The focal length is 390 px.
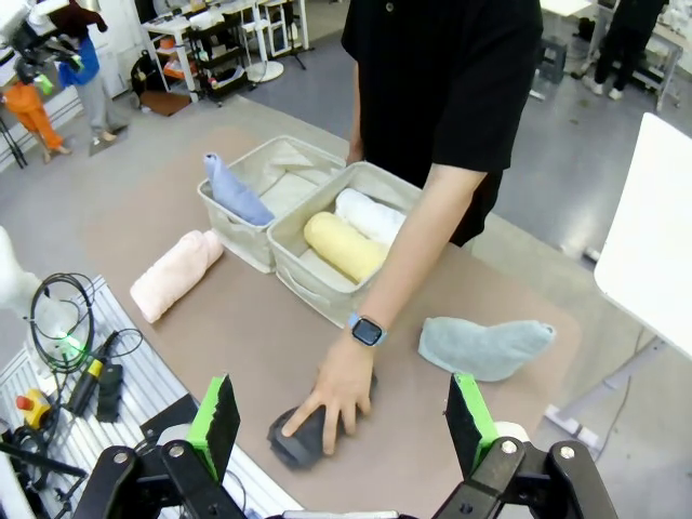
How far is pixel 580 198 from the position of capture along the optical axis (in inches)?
86.76

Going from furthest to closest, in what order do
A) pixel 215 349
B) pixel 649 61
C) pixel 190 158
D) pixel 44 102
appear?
pixel 649 61, pixel 44 102, pixel 190 158, pixel 215 349

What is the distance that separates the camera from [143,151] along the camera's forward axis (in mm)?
2648

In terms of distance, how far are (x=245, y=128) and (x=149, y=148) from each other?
30.94 inches

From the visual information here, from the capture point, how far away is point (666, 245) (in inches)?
32.75

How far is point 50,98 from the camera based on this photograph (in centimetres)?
289.7

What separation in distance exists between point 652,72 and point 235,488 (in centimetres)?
512.4

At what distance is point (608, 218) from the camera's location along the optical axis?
209.8 centimetres

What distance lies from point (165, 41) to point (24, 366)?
2.994 m

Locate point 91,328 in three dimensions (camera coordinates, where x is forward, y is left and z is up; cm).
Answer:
(88.3, 67.7, -15.8)

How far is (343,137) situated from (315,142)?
19.7 centimetres

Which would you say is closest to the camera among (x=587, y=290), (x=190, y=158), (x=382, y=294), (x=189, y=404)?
(x=382, y=294)

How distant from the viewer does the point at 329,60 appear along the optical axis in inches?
133.18

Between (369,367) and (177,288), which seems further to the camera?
(177,288)

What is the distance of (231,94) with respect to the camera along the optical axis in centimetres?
304.3

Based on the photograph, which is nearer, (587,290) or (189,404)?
(189,404)

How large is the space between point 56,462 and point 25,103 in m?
3.230

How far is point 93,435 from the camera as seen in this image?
2.443ft

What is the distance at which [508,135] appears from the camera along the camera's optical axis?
1.748 ft

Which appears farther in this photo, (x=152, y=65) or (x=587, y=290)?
(x=152, y=65)

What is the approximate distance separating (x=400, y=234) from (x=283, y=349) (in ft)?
1.015

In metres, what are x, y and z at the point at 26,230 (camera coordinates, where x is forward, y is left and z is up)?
(2.260, 2.423, 0.287)

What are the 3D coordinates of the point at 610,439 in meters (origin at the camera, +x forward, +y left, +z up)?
(1.338, -1.169, -0.756)
